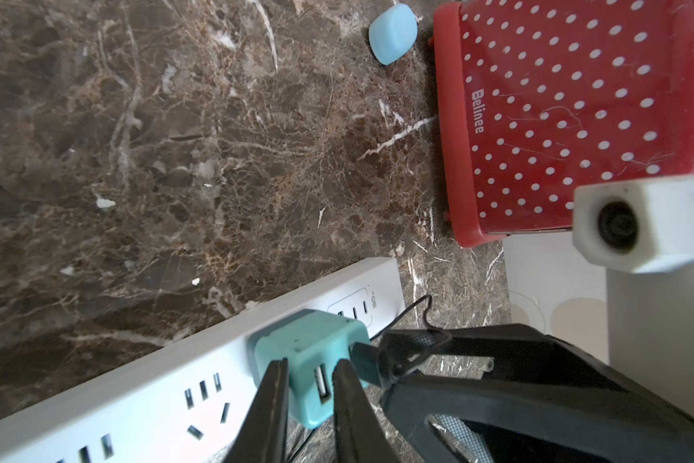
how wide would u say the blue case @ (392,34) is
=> Approx. 2.2 inches
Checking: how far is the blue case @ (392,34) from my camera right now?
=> Approx. 9.9 inches
